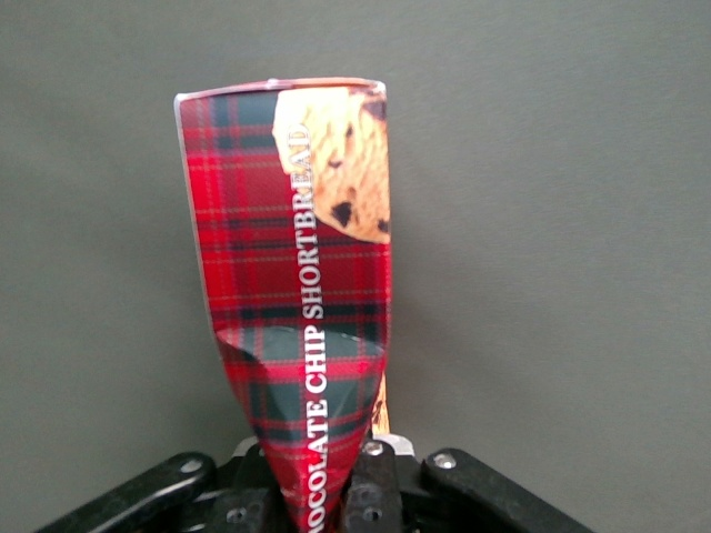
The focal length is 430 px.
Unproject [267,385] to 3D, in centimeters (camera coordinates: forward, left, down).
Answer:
(8.9, 1.9, 2.3)

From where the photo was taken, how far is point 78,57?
16.5 centimetres

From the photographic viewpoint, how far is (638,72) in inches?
6.30

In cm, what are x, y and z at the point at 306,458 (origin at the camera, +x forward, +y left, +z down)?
(9.1, 1.1, 3.9)

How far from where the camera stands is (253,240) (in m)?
0.087

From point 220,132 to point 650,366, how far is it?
195 millimetres

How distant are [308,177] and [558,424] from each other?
0.169 metres

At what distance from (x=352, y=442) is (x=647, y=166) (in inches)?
6.13

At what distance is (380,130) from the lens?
8.5 cm

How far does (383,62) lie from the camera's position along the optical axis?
162 mm

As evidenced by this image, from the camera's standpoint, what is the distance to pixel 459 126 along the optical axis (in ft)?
0.542

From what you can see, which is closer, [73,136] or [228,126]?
[228,126]

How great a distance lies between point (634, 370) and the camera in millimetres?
184

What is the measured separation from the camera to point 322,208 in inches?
3.36

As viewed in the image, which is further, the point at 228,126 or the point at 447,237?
the point at 447,237

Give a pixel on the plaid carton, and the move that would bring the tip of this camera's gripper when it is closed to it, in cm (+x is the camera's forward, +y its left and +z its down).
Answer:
(291, 278), offset (-7.5, 0.2, -5.1)

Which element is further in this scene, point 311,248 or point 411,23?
point 411,23
